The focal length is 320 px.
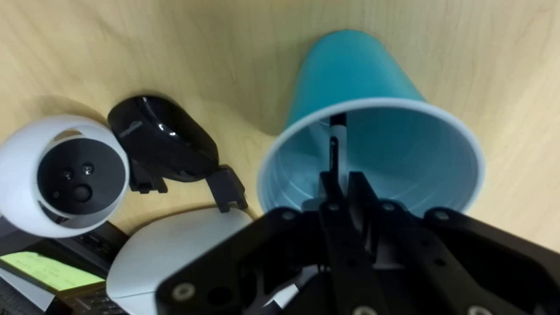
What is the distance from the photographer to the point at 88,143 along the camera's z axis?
0.847ft

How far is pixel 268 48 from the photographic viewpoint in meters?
0.22

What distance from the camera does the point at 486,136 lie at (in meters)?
0.26

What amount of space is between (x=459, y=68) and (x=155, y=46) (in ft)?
0.70

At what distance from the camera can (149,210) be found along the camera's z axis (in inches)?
13.48

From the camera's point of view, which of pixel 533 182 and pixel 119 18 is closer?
pixel 119 18

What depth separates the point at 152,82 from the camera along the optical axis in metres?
0.24

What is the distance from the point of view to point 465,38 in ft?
0.69

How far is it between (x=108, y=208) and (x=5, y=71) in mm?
128

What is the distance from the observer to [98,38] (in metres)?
0.23

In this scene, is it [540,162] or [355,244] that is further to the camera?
[540,162]

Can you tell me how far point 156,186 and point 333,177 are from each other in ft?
0.67

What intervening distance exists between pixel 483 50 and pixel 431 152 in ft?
0.34

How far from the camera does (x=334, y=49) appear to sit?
0.18 metres

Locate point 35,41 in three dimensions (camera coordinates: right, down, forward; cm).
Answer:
(-17.6, -8.4, 22.8)

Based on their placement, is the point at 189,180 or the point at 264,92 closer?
the point at 264,92

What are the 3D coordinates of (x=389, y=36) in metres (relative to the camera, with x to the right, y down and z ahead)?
(0.070, -0.081, 0.212)

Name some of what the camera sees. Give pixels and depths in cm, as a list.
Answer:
- cup (371, 126): 21.8 cm
- counter (218, 53): 22.7 cm
- black gadget (159, 140): 24.1 cm
